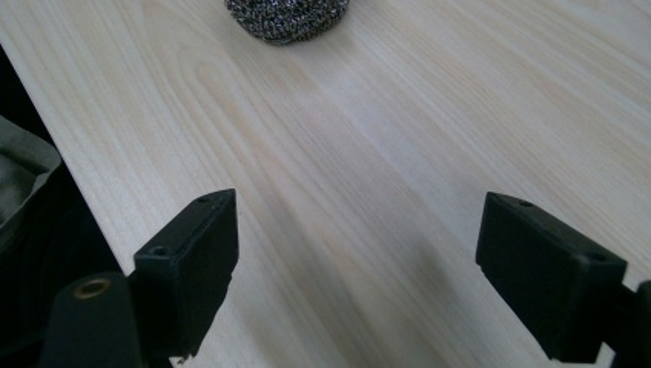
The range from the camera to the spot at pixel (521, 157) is 13.4 centimeters.
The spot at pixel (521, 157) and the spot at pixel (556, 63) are 5.1 centimeters apart.
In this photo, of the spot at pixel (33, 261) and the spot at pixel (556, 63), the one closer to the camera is the spot at pixel (556, 63).
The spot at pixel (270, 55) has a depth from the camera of 15.5 centimeters.
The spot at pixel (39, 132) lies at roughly 26.5 centimeters from the camera.
